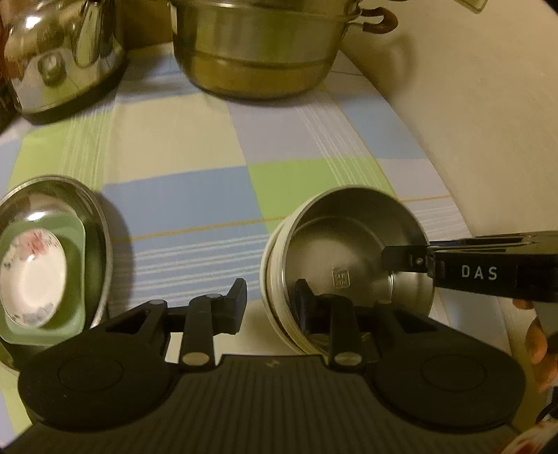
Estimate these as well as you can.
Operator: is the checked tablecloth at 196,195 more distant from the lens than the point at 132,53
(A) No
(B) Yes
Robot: A
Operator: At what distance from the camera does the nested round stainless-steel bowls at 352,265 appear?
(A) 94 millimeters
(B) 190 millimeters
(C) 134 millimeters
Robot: B
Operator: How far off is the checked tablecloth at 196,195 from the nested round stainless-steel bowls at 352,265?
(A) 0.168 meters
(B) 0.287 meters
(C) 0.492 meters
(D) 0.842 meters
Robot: A
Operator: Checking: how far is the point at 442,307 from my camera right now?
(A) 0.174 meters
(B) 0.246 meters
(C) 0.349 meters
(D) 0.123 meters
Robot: B
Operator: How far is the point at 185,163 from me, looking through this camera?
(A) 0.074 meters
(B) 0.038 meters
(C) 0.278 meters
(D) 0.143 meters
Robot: C
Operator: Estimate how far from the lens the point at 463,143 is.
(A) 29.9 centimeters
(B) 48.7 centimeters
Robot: A
